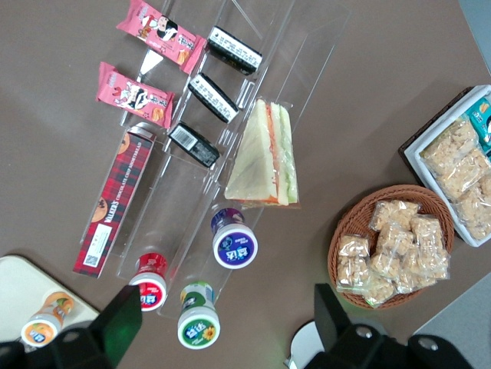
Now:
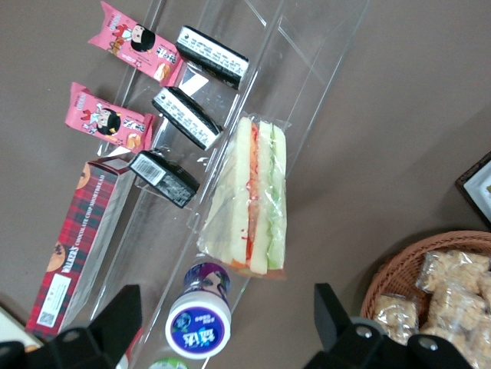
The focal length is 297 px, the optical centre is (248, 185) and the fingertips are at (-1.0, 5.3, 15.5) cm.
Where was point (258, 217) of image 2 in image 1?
[280, 170]
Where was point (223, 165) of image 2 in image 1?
[244, 135]
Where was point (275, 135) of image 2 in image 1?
[282, 113]
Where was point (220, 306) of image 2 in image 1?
[251, 232]
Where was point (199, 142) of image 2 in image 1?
[223, 117]
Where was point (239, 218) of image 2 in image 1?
[269, 170]
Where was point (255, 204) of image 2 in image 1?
[277, 161]
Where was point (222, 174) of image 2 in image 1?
[246, 141]
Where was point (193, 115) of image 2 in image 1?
[220, 96]
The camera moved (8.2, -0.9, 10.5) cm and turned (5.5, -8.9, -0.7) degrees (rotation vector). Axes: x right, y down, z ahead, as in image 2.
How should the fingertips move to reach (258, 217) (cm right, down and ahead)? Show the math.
Same point in image 1: (280, 170)
Lens distortion: small
Without the rotation = (280, 170) rotated by (-5.5, 8.9, 0.7) degrees = (328, 199)
Disparity in x = 328 - 258 = 70 px
Pixels from centre = 328 - 248 = 80 px
Depth = (focal length * move right - pixels from centre * move ahead) / disparity = (297 * 8.2 - 80 * 10.5) / 70 = (2435.4 - 840) / 70 = 1595.4 / 70 = 22.8 cm
Right of the camera = (x - centre x) * depth / focal length = (258 - 248) * 22.8 / 297 = 0.8 cm
Down from the camera = (y - centre y) * depth / focal length = (217 - 185) * 22.8 / 297 = 2.5 cm
From the fingertips = (right, down, depth) - fingertips = (0.8, 2.5, 22.8) - (-1.0, 5.3, 15.5) = (1.8, -2.8, 7.3) cm
Would the fingertips close on that exact spot? no
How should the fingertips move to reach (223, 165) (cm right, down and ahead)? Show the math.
Same point in image 1: (244, 135)
Lens distortion: small
Without the rotation = (244, 135) rotated by (-5.5, 8.9, 0.7) degrees = (291, 164)
Disparity in x = 291 - 223 = 68 px
Pixels from centre = 291 - 248 = 43 px
Depth = (focal length * move right - pixels from centre * move ahead) / disparity = (297 * 8.2 - 43 * 10.5) / 68 = (2435.4 - 451.5) / 68 = 1983.9 / 68 = 29.2 cm
Right of the camera = (x - centre x) * depth / focal length = (223 - 248) * 29.2 / 297 = -2.5 cm
Down from the camera = (y - centre y) * depth / focal length = (165 - 185) * 29.2 / 297 = -2.0 cm
From the fingertips = (right, down, depth) - fingertips = (-2.5, -2.0, 29.2) - (-1.0, 5.3, 15.5) = (-1.5, -7.3, 13.7) cm
Would the fingertips close on that exact spot? no
